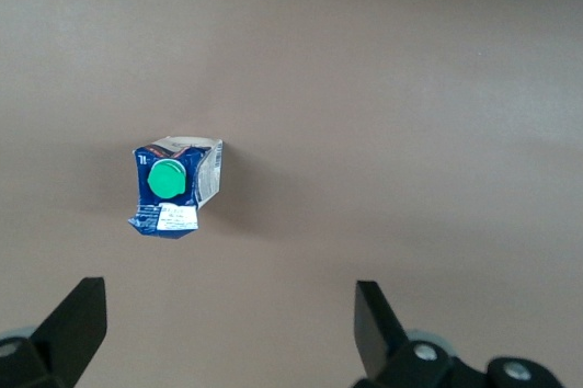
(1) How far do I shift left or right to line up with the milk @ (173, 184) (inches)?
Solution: Left by 2.5 inches.
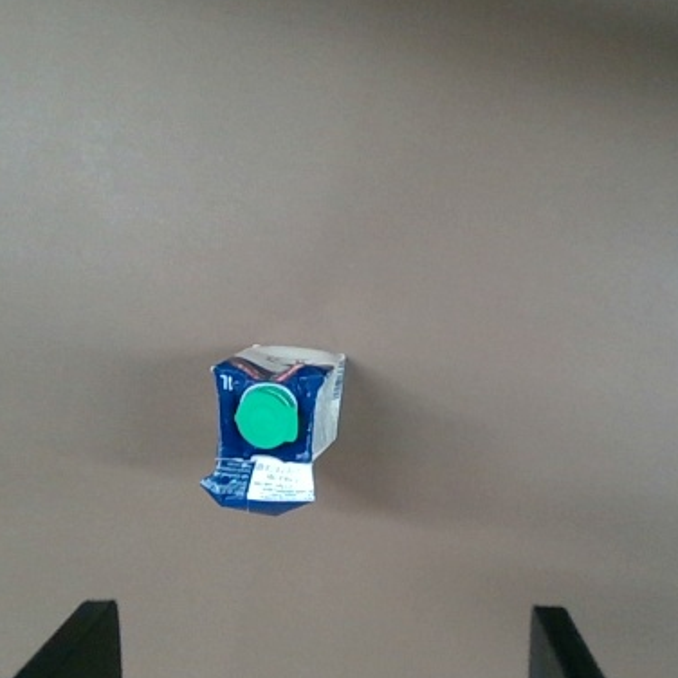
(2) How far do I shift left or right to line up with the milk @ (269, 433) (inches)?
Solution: Left by 1.7 inches.
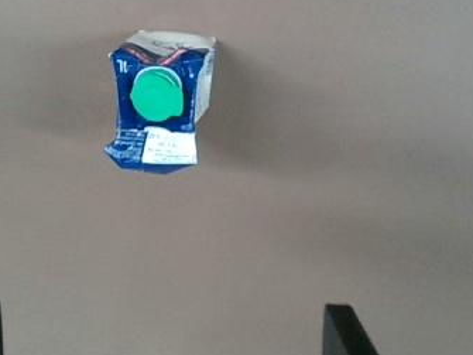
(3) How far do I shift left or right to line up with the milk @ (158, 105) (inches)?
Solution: Left by 0.6 inches.
